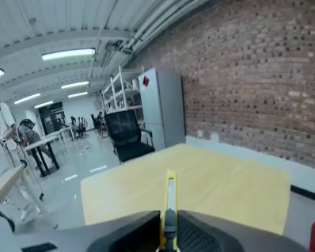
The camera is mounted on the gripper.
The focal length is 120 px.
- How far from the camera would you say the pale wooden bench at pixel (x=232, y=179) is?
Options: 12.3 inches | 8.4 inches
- 12.3 inches
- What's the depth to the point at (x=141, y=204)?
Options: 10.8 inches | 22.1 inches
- 10.8 inches
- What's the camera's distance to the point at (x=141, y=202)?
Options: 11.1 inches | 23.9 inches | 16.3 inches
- 11.1 inches
